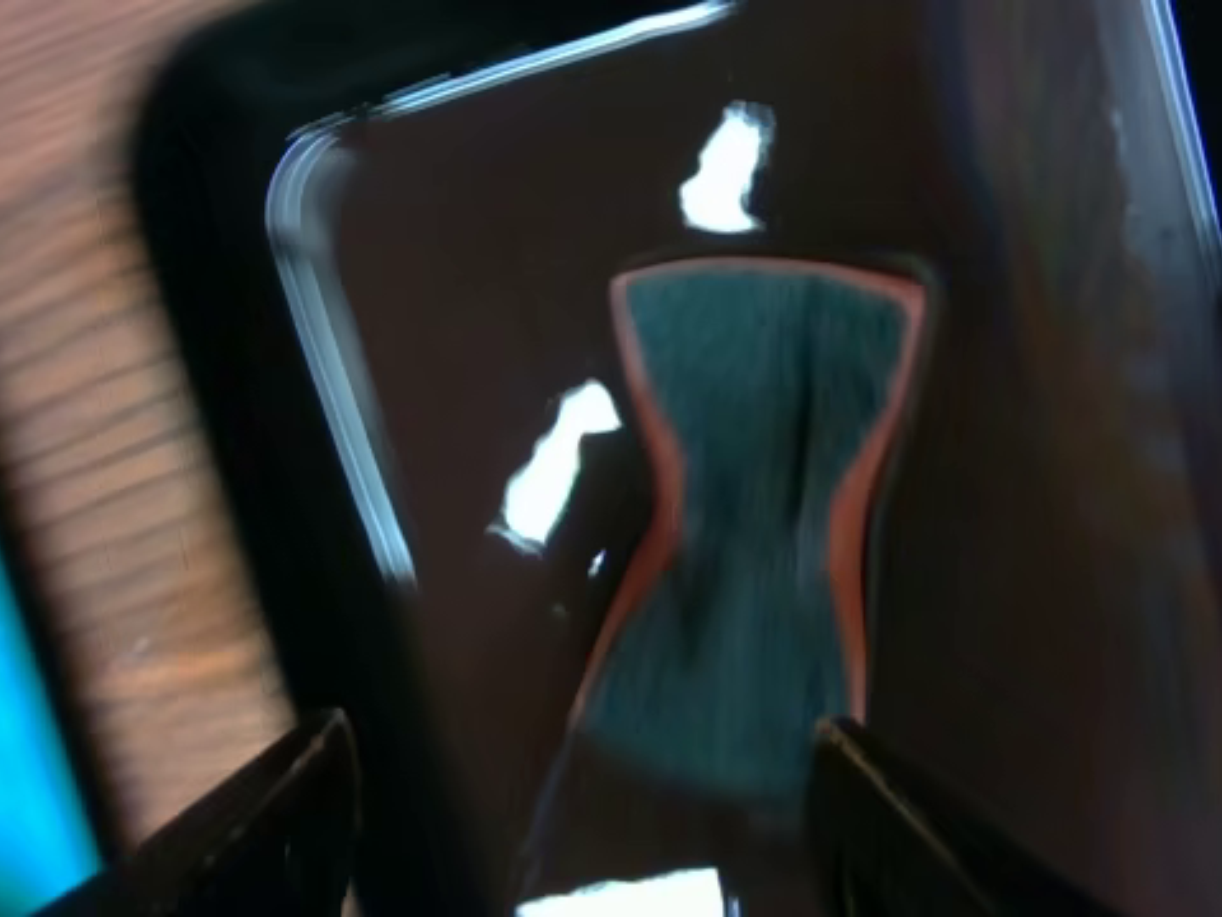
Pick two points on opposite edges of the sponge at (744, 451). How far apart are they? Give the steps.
Physical size ≈ 9.1 cm
Opposite edges: (695, 786), (774, 257)
Size in the image = sqrt((774 - 695)^2 + (786 - 257)^2) = 535 px
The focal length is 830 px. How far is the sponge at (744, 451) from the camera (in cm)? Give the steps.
Depth = focal length * physical size / size in the image = 830 * 9.1 / 535 = 14.1 cm
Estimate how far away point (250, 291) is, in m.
0.16
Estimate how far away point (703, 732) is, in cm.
14.2
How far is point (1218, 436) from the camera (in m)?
0.15
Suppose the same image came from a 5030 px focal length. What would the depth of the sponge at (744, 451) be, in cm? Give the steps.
Depth = focal length * physical size / size in the image = 5030 * 9.1 / 535 = 85.6 cm
